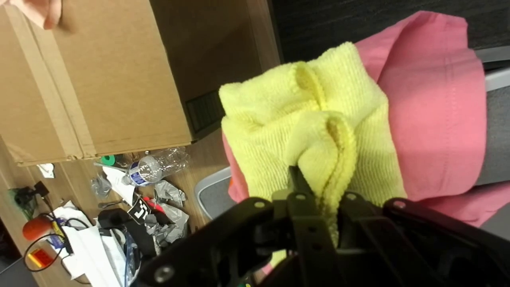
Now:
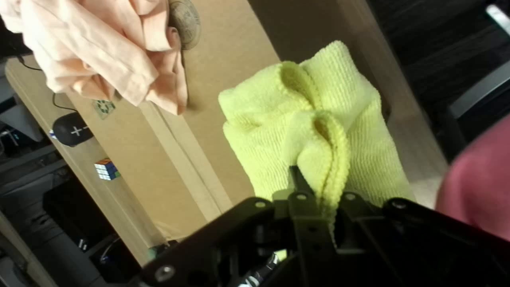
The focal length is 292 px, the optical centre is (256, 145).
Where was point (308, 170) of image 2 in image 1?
moved
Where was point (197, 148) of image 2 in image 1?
[63, 71]
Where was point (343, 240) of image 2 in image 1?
on the gripper
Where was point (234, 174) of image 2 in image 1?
[96, 104]
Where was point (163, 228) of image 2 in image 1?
[15, 152]
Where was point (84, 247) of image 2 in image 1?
out of view
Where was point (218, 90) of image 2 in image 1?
[91, 17]
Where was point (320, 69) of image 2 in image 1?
moved
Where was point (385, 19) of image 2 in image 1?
[303, 26]
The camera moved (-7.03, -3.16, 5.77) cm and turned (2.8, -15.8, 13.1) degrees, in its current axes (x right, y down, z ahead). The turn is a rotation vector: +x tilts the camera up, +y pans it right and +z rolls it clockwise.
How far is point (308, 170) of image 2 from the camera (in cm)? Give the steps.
Match in image 1: it moved, so can't triangulate
Depth by eye ≈ 13.2 cm
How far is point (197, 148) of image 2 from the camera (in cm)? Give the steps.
Match in image 1: (63, 71)
Lens distortion: small
Without the rotation = (63, 71) rotated by (-2.8, 15.8, -13.1) degrees = (155, 125)
Parallax in x = 155 - 197 = -42 px
Pixels from centre = 155 - 256 = -101 px
Depth = (focal length * move right - pixels from centre * move ahead) / parallax = (292 * (-7.03) - (-101) * 5.77) / (-42) = (-2052.76 - (-582.77)) / (-42) = -1469.99 / (-42) = 35.0 cm
